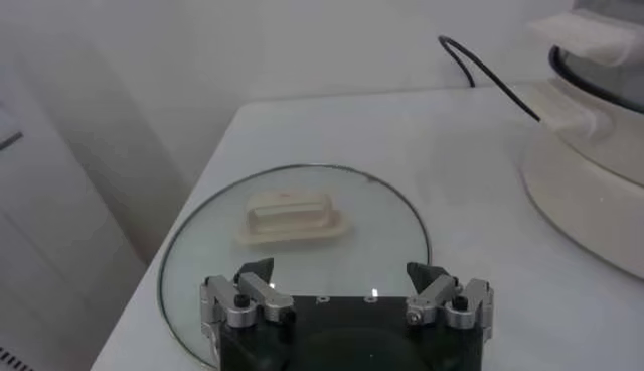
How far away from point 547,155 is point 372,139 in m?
0.237

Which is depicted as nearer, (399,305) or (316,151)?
(399,305)

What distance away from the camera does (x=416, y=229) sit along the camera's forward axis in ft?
1.175

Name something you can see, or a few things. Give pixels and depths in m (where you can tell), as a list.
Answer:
- glass lid [404,218]
- steamer [584,191]: 0.300 m

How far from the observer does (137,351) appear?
281 millimetres

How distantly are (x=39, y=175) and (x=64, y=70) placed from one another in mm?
243

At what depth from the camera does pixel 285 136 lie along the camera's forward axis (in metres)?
0.546

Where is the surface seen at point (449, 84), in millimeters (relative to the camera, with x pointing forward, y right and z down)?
(637, 242, -198)

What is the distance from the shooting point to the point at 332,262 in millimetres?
334

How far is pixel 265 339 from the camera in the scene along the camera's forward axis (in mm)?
140

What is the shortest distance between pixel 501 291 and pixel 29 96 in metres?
0.698

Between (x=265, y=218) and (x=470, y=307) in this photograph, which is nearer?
(x=470, y=307)

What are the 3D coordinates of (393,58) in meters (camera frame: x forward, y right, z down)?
(0.610, 0.130, -0.236)

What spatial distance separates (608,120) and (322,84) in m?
0.470

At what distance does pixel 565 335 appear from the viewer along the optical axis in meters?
0.261

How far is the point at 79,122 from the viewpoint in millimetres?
710

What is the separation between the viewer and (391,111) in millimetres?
583

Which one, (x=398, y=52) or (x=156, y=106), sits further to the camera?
(x=156, y=106)
